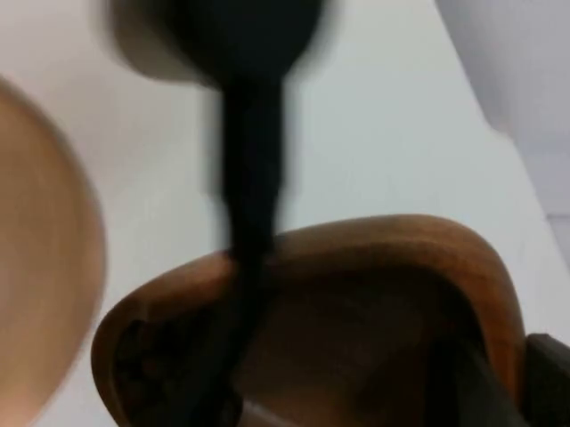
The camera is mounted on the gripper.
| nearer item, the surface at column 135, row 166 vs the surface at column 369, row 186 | surface at column 135, row 166 |
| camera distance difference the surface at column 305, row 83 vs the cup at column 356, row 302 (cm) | 26.8 |
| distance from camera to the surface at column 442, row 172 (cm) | 49.6 |
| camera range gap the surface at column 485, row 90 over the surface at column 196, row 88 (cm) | 21.3 |
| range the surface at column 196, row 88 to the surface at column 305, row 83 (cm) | 9.1 |
